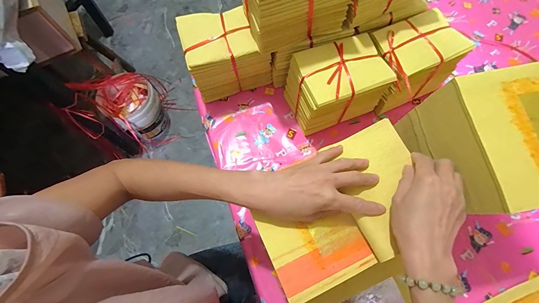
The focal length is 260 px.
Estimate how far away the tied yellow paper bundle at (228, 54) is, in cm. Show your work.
Endpoints: (203, 12), (229, 96)
True span: about 18.7 cm
Span in pixels = sqrt((229 - 203)^2 + (96 - 12)^2) = 88 px
Depth = focal length * true span / span in pixels = 260 * 18.7 / 88 = 55.2 cm
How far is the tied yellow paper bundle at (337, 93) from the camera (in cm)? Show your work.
Endpoints: (286, 100), (386, 62)
True span: about 22.0 cm
Span in pixels = sqrt((386 - 286)^2 + (100 - 62)^2) = 107 px
Depth = focal length * true span / span in pixels = 260 * 22.0 / 107 = 53.5 cm
